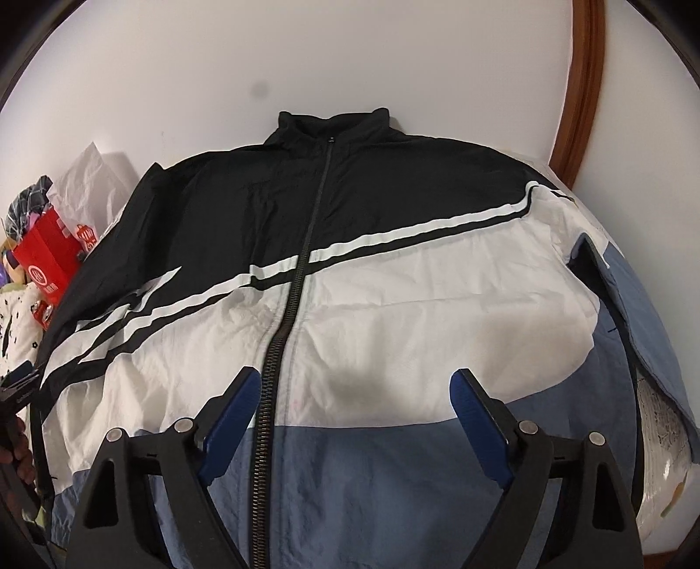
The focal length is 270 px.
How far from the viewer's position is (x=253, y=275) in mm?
226

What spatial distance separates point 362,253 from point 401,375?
0.400 ft

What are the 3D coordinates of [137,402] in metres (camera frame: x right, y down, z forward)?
(-0.171, 0.078, 0.151)

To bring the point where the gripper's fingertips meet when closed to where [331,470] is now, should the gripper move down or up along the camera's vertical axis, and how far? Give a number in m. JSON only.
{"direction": "down", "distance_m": 0.060}

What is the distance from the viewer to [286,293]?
8.76 inches

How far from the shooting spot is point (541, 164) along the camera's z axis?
0.435 m

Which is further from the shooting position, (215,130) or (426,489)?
(215,130)

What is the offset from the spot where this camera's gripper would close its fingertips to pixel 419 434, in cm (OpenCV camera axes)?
(3.9, 4.5, 2.3)

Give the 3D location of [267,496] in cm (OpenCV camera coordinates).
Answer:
(-5.1, 11.0, 12.1)

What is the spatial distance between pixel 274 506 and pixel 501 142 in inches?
26.09

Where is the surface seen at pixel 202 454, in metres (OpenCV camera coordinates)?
(-0.047, 0.046, 0.064)

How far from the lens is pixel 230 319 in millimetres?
193

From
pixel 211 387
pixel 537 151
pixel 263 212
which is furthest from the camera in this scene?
pixel 537 151

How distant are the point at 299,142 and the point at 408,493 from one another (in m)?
0.463

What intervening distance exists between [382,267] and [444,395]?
4.85 inches

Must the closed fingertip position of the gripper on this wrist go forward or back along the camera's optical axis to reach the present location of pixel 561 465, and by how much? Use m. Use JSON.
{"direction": "back", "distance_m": 0.075}

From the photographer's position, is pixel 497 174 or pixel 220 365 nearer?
pixel 220 365

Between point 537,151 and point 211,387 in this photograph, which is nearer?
point 211,387

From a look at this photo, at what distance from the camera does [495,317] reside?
0.673 feet

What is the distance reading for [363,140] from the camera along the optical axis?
39.2 cm

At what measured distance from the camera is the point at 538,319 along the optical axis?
202 millimetres

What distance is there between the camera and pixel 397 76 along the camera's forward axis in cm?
35.0

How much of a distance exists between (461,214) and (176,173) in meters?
0.464

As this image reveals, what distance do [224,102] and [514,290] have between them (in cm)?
54.4

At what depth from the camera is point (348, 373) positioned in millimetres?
181

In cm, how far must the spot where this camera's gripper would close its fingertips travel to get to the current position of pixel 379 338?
6.9

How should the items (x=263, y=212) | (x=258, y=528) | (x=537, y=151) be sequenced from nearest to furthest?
(x=258, y=528)
(x=263, y=212)
(x=537, y=151)
